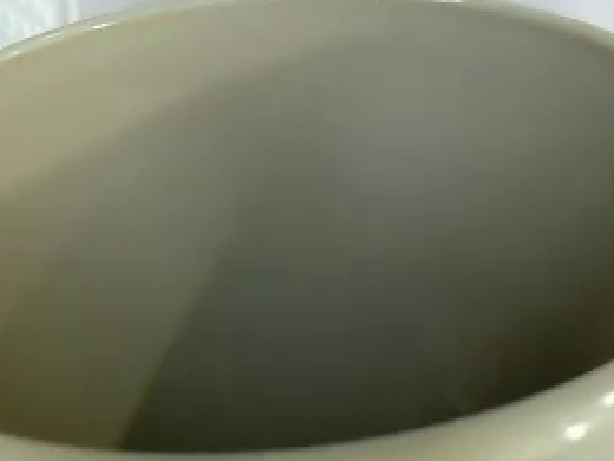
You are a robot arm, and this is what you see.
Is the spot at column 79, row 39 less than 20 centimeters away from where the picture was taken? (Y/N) Y
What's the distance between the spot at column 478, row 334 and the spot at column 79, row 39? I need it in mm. 66 millimeters
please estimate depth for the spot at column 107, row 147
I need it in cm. 11.0 centimeters
